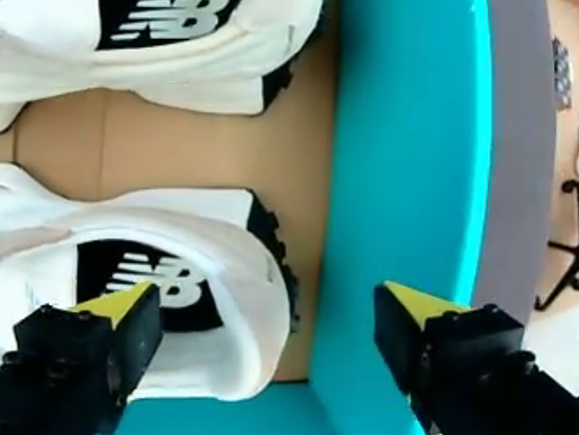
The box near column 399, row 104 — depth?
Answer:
It's about 15 cm away.
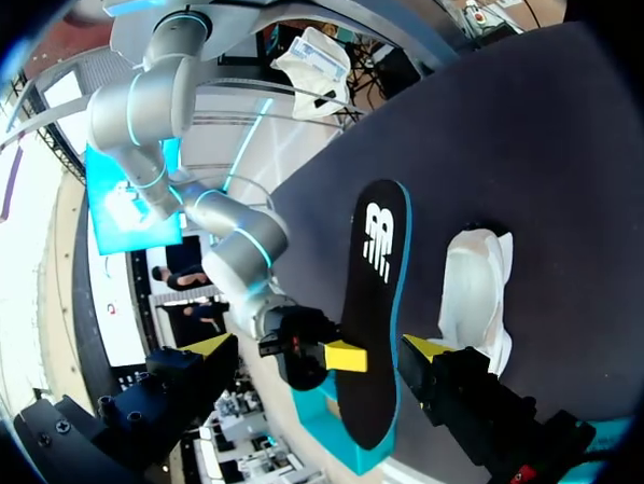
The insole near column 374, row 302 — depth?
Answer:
It's about 17 cm away.
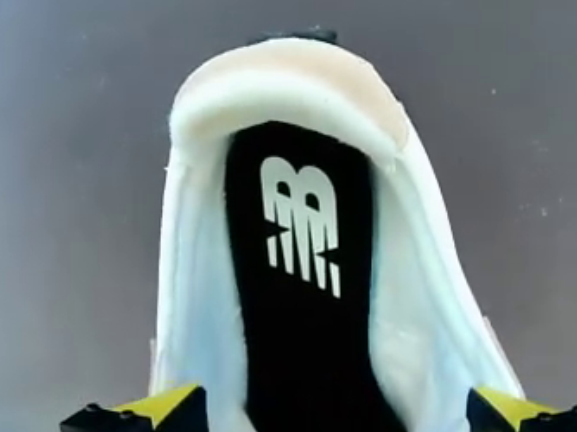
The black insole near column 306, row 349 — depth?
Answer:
It's about 15 cm away.
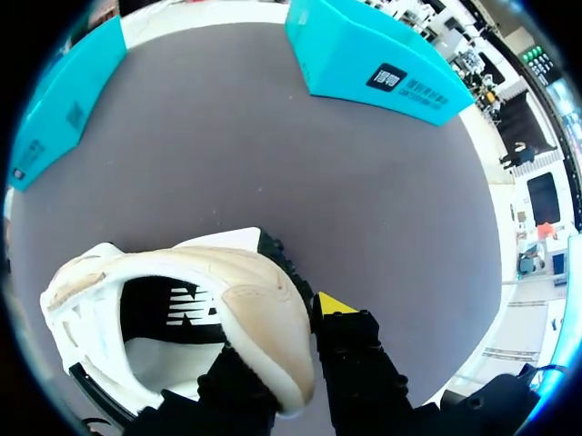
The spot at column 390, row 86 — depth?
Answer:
It's about 23 cm away.
